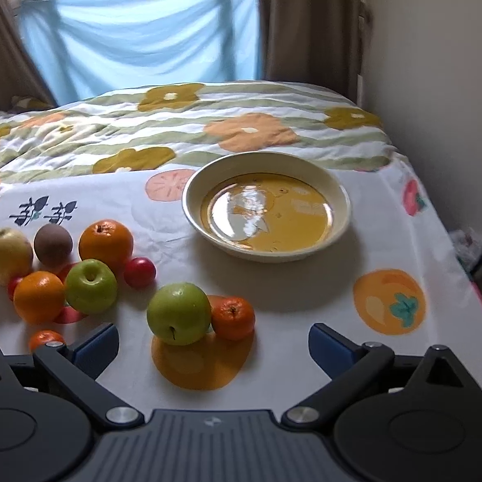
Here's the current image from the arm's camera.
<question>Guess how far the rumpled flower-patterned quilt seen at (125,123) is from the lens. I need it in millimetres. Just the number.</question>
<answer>1047</answer>
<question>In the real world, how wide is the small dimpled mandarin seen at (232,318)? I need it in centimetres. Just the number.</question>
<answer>3.6</answer>
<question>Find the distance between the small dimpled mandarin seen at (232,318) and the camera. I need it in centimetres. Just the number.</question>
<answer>25.1</answer>
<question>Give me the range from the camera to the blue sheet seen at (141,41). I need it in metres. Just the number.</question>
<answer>1.310</answer>
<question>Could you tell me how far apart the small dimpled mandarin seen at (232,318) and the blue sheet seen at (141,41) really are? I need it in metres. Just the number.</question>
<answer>1.624</answer>
